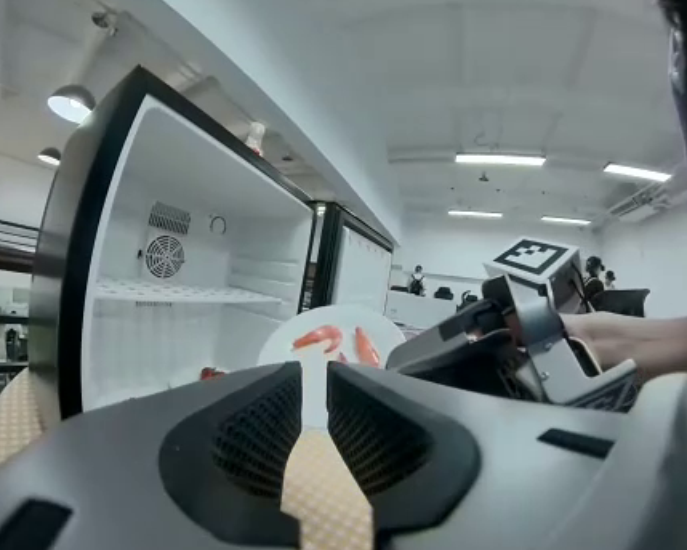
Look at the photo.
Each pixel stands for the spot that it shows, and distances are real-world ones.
How long would a straight line from pixel 465,137 to pixel 277,55 be?
Roughly 3.15 meters.
Depth ordering question: pixel 465,137 in front of pixel 434,260 relative to the camera? Write 1 for yes and 0 for no.
1
How far is pixel 402,109 from me, looking through this camera?
Roughly 2.90 meters.
Which is the more faraway one, pixel 500,130 or pixel 277,55?
Pixel 500,130.
